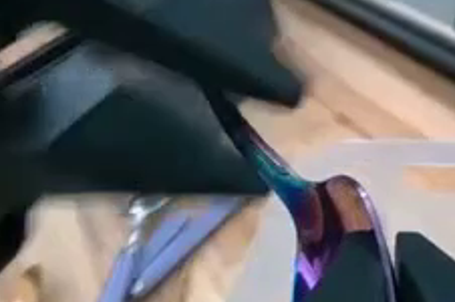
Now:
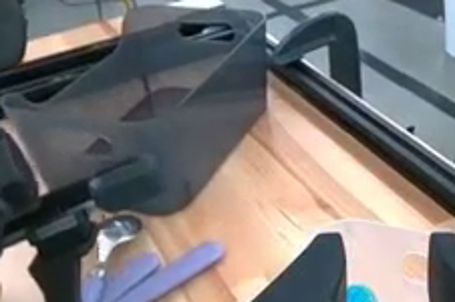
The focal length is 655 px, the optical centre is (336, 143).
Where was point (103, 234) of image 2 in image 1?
[137, 206]
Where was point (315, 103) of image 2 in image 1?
[332, 11]
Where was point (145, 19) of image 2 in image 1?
out of view
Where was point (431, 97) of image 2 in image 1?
out of view
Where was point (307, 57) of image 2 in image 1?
out of view
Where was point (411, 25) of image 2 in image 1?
out of view
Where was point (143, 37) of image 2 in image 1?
out of view
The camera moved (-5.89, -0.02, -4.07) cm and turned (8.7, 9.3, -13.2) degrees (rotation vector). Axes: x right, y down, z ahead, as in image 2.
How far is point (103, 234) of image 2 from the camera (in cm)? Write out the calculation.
Same point in image 1: (137, 206)
Lens distortion: small
With the camera's turn undone = (137, 206) rotated by (-8.7, -9.3, 13.2) degrees = (-14, 251)
Disparity in x = -14 - 103 = -117 px
Pixels from centre = -14 - 336 = -350 px
Depth = (focal length · move right - pixels from centre · move ahead) / disparity = (655 · (-5.89) - (-350) · (-4.07)) / (-117) = (-3857.95 - 1424.5) / (-117) = -5282.45 / (-117) = 45.1 cm
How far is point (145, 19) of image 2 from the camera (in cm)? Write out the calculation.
Same point in image 1: out of view, so can't triangulate
Estimated depth ≈ 59.9 cm
